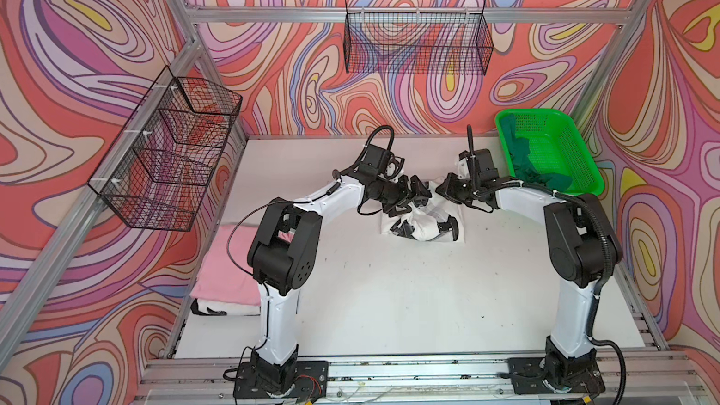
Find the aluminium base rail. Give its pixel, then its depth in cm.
(435, 383), 75.0 cm
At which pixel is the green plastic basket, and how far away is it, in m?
(557, 143), 1.211 m
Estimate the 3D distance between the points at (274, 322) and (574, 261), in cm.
50.8
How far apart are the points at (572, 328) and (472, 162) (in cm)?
39.1
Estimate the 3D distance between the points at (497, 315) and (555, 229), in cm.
39.1
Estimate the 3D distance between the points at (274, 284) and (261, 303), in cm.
5.6
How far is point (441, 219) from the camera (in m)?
0.965
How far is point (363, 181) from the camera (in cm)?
71.3
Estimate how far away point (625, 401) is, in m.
0.700
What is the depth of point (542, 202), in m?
0.610
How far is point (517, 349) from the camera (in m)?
0.787
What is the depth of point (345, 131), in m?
1.274
